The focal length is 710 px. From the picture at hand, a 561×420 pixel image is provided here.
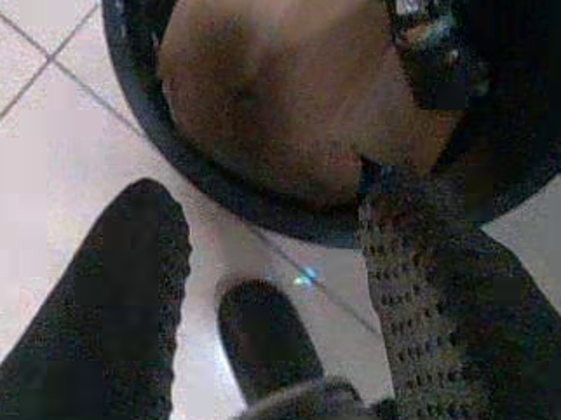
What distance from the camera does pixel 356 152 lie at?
511 millimetres

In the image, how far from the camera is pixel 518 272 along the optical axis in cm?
7.7

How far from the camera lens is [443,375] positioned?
7.6cm

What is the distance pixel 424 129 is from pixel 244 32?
5.73 inches

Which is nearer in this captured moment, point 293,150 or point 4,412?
point 4,412

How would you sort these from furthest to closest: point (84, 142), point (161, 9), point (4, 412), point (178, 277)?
point (84, 142)
point (161, 9)
point (178, 277)
point (4, 412)

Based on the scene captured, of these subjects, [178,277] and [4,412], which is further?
[178,277]

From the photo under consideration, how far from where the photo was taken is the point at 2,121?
58.4cm

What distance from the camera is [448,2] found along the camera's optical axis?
48.5 centimetres

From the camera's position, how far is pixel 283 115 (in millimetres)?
489

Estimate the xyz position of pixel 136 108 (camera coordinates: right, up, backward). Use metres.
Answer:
(-0.072, 0.050, -0.347)

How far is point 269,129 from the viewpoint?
487 millimetres

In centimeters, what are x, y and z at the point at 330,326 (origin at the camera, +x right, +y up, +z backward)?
(4.0, -9.8, -60.7)

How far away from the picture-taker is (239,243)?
23.87 inches

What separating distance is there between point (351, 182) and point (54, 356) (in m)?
0.452

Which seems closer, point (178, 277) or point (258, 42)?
point (178, 277)

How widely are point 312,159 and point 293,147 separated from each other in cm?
1.7

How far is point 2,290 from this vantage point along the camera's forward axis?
1.923ft

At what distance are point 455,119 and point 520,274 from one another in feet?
1.430

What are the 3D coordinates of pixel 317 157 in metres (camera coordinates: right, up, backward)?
(0.026, 0.037, -0.503)

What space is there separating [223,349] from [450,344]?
541 millimetres

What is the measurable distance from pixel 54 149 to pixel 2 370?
0.549m

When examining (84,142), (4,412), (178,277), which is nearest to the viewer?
(4,412)
